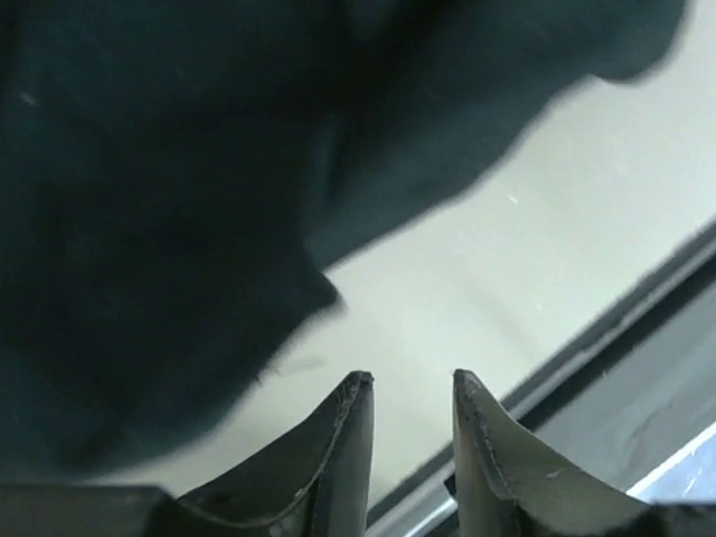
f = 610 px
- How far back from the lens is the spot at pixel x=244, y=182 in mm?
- ~185 mm.
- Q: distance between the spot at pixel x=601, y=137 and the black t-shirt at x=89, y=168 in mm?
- ~176 mm.
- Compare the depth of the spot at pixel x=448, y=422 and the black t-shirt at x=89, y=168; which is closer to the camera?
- The black t-shirt at x=89, y=168.
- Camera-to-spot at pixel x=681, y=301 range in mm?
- ~301 mm.
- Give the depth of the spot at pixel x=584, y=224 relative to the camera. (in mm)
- ~247 mm.
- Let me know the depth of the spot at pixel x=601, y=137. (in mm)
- ~227 mm.
